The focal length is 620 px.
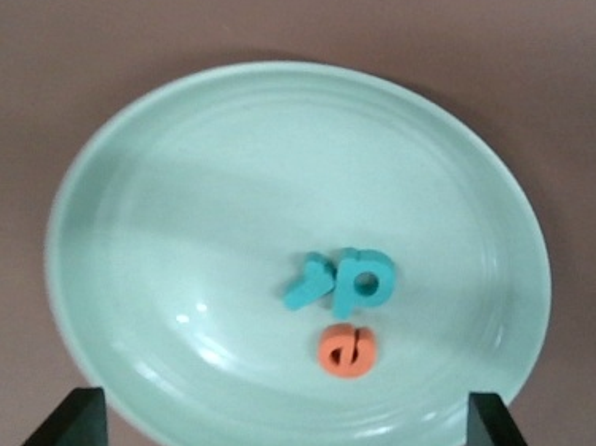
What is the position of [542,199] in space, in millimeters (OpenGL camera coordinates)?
(97, 9, -239)

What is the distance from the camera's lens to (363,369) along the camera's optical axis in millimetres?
278

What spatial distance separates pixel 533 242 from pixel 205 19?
0.475 feet

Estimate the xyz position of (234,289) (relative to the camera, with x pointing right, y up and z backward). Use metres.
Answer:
(-0.028, -0.029, -0.275)

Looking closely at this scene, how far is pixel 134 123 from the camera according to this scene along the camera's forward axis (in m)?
0.23

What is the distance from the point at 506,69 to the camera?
0.22 meters

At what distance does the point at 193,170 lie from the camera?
0.818 ft

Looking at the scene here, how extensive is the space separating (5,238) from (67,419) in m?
0.17

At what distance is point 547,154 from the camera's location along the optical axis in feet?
0.76

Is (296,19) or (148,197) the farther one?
(148,197)

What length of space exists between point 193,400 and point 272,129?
0.14 m

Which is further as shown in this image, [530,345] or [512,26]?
[530,345]

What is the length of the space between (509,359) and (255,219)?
0.392 ft

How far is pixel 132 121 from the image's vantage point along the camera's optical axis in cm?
22.3

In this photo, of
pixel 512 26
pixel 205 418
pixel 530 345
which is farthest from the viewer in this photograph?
pixel 205 418

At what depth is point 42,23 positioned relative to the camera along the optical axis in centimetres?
23.3

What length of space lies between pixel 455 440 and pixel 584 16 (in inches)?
7.16

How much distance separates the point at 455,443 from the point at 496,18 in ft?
0.59

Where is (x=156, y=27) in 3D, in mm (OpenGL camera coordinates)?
(-53, 73, -228)

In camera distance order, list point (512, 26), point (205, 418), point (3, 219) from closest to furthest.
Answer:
point (512, 26), point (3, 219), point (205, 418)

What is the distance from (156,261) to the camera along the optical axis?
272 mm

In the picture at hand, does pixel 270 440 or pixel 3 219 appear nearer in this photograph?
pixel 3 219

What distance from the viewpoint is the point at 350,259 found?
25.2cm
